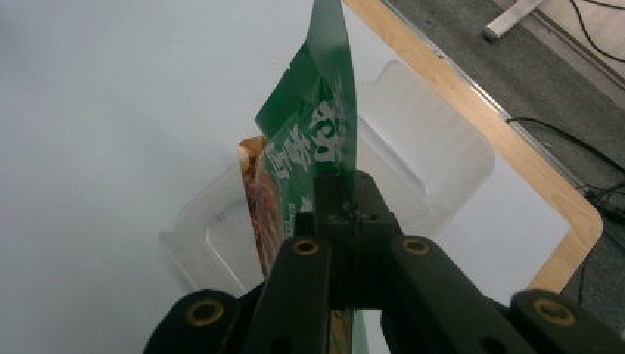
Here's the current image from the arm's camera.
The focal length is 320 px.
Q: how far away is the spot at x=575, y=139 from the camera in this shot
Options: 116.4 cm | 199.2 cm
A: 116.4 cm
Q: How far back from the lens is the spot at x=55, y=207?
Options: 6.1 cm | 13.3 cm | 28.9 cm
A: 28.9 cm
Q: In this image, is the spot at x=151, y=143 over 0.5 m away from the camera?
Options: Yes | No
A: No
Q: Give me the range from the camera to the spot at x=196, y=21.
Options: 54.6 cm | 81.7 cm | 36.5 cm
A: 36.5 cm
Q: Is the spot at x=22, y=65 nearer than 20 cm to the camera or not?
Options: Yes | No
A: No
